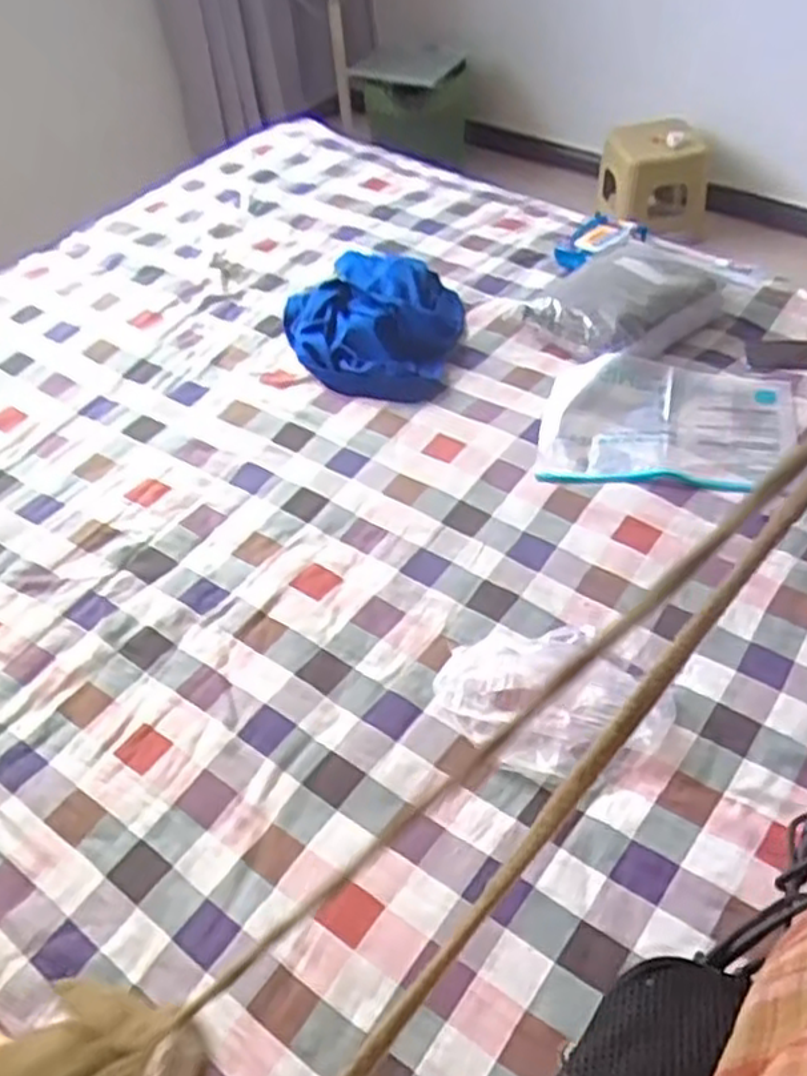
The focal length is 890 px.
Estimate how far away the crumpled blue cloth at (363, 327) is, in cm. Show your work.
Opposite edges: (283, 324), (466, 324)
Real span ~ 28.9 cm
Span in the image = 466 - 283 = 183 px
Depth = focal length * real span / span in the image = 890 * 28.9 / 183 = 140.6 cm
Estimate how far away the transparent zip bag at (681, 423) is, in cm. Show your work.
Opposite edges: (541, 416), (796, 429)
Real span ~ 36.4 cm
Span in the image = sqrt((796 - 541)**2 + (429 - 416)**2) = 255 px
Depth = focal length * real span / span in the image = 890 * 36.4 / 255 = 127.0 cm
